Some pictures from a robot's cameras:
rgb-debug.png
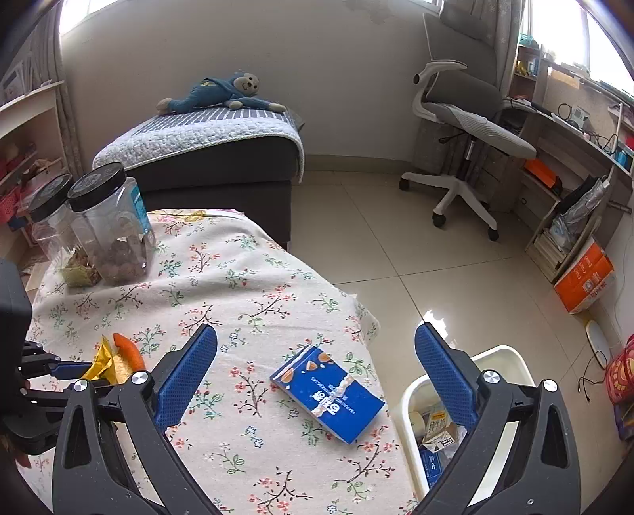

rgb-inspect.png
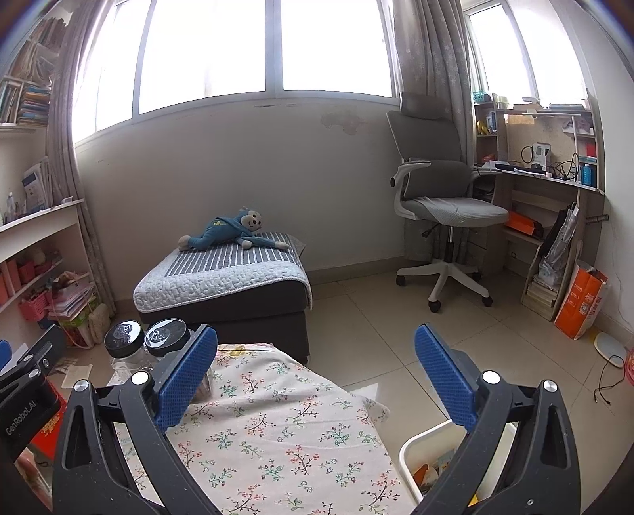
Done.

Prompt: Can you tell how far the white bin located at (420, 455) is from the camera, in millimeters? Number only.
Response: 314

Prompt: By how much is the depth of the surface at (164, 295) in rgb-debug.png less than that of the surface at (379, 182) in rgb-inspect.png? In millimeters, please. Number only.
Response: 1060

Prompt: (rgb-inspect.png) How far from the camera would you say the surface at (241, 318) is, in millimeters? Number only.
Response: 688

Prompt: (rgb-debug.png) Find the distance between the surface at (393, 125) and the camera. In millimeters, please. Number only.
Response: 1112

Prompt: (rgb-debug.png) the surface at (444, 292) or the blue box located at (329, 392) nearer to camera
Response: blue box located at (329, 392)

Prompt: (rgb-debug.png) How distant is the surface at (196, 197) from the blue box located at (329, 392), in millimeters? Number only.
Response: 529

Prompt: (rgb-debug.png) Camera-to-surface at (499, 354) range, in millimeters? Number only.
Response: 256

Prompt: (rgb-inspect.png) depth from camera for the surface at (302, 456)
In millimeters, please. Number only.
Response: 294

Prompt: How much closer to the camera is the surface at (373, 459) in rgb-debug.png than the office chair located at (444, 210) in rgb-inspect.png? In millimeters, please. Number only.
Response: 729

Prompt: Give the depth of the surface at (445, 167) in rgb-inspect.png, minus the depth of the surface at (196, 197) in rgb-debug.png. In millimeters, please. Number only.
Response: 599

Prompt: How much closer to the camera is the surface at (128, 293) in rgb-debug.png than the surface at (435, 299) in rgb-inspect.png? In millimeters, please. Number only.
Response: 803

